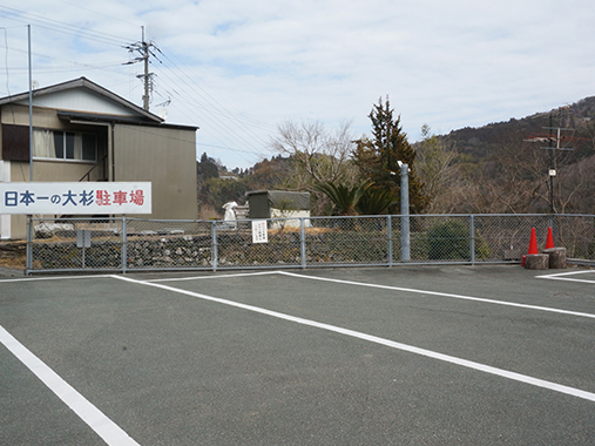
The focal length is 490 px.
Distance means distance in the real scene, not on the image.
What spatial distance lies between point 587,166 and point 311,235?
25610 millimetres

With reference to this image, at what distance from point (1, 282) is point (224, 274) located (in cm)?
507

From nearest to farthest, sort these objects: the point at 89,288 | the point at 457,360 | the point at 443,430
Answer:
the point at 443,430 < the point at 457,360 < the point at 89,288

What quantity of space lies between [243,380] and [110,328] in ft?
9.60

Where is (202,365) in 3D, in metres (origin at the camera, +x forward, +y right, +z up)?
(4.84, -0.94, -1.41)

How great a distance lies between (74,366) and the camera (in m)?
4.91

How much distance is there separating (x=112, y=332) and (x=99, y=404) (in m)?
2.49

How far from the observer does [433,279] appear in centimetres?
1090

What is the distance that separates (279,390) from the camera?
13.5 feet

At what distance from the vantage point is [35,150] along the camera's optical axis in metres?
21.2

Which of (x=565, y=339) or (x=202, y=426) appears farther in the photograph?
(x=565, y=339)

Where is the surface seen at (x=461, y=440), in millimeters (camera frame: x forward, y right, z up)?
(3131, 1067, -1413)

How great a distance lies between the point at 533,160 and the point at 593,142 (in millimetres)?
3598

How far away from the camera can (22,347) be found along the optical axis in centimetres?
562

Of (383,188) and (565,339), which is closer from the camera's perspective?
(565,339)

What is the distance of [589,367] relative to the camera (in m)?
4.59

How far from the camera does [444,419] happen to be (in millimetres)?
3456

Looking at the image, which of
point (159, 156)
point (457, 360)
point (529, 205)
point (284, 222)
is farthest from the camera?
point (529, 205)

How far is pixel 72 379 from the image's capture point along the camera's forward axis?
4.52m

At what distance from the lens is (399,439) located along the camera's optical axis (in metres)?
3.16

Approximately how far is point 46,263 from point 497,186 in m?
27.1

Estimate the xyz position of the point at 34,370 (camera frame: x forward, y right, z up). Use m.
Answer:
(4.80, -2.55, -1.43)
